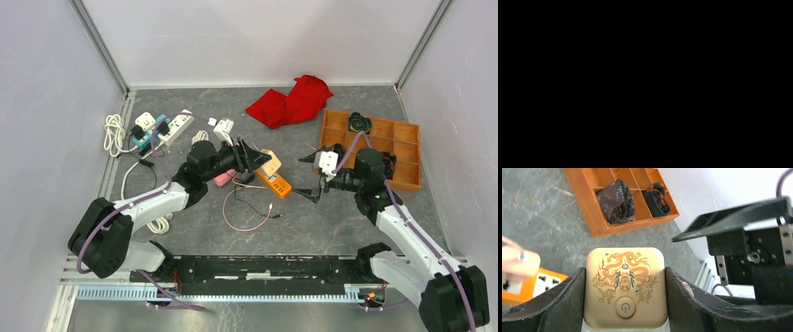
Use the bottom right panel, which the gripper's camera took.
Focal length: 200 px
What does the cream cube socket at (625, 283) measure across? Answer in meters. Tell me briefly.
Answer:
I'd put it at 0.055 m.
